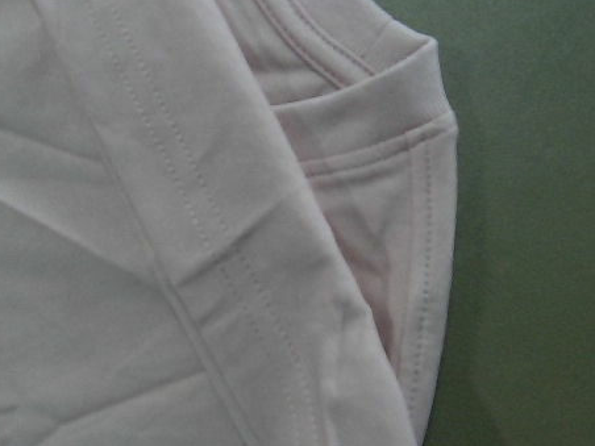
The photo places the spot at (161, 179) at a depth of 160 millimeters.
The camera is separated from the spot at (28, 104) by 165 millimeters.
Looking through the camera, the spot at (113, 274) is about 160 millimeters away.
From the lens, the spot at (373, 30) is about 159 millimeters away.
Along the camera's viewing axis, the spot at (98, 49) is 163 millimeters out.
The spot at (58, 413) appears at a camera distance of 159 millimeters.
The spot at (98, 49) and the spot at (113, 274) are 60 millimeters apart.
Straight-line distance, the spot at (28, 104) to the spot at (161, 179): 43 millimeters.
